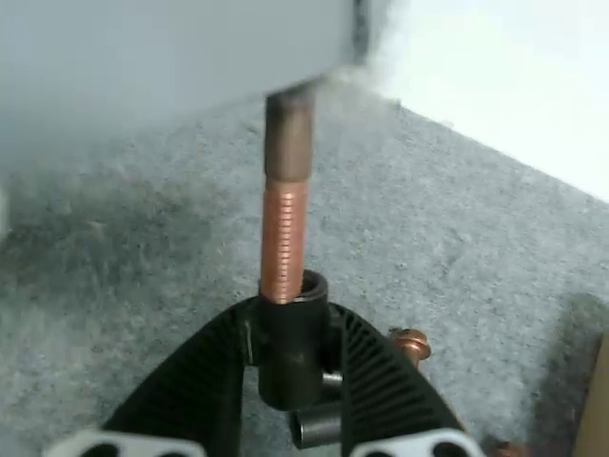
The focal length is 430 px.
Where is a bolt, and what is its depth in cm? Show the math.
Position in the image: (411, 342)
Edge pixels: (401, 329), (427, 358)
Span in the image = sqrt((427 - 401)^2 + (358 - 329)^2) = 39 px
Real span ≈ 2.0 cm
Distance from the camera = focal length * real span / span in the image = 430 * 2.0 / 39 = 22.1 cm
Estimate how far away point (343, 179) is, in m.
0.348
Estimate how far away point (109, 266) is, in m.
0.241
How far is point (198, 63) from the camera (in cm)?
5.0
